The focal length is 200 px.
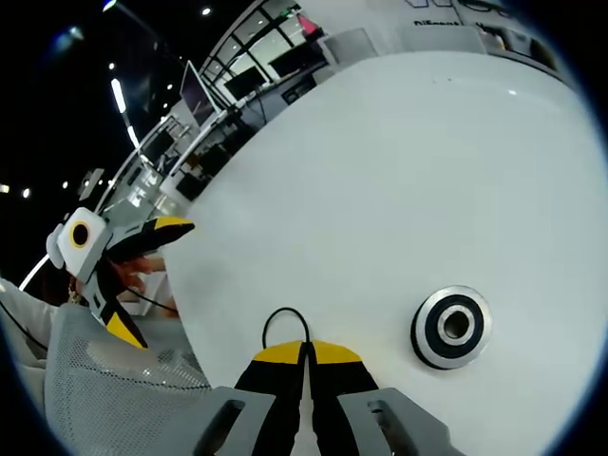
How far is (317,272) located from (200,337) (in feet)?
0.49

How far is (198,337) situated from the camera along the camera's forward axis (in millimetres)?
180

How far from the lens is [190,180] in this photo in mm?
3215

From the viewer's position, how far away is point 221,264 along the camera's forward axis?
0.740 feet

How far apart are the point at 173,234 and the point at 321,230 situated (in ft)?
0.50

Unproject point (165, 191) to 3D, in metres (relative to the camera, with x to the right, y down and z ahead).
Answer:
(-2.528, -0.917, 2.883)

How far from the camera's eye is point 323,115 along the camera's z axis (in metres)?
0.34

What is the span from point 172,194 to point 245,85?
7.569 feet

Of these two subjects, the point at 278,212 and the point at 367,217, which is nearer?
the point at 367,217

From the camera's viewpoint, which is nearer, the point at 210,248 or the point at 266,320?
the point at 266,320

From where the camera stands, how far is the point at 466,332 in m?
0.06

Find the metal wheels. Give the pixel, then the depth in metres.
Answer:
[451, 328], 0.070 metres

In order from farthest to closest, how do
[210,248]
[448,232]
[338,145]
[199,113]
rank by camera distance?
[199,113], [210,248], [338,145], [448,232]

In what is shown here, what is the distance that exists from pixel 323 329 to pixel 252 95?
9.024 feet

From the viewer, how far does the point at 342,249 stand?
0.15 meters

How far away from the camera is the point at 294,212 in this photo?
205 millimetres

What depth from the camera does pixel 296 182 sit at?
9.27 inches

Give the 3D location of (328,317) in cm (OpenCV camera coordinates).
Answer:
(1.5, 5.0, 12.6)

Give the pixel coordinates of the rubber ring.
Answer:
[286, 324]
